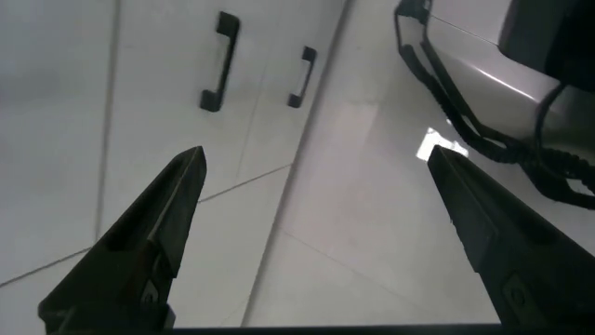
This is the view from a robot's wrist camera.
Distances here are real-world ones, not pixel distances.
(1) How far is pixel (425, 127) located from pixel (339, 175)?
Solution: 223 mm
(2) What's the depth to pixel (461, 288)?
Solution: 686 mm
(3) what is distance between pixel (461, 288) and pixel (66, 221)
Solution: 754 mm
